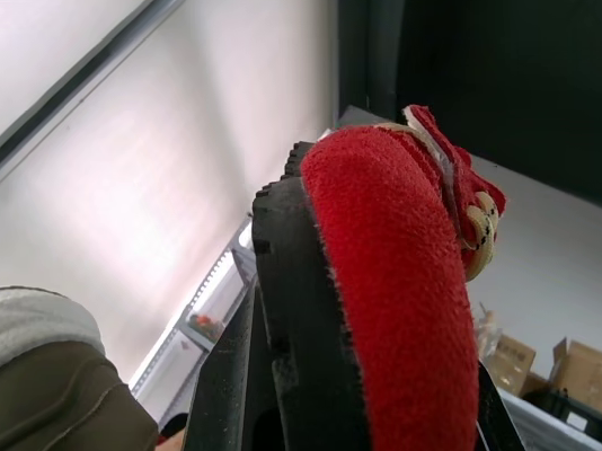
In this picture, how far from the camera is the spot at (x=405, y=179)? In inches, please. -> Approx. 2.6 in
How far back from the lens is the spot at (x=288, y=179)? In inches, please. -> Approx. 3.0 in
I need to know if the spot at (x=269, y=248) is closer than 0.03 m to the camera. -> Nope
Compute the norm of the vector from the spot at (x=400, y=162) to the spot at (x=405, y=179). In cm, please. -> Approx. 0.6 cm
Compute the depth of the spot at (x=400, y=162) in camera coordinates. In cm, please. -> Approx. 7.1 cm
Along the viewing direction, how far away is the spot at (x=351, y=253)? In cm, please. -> Approx. 6.1 cm
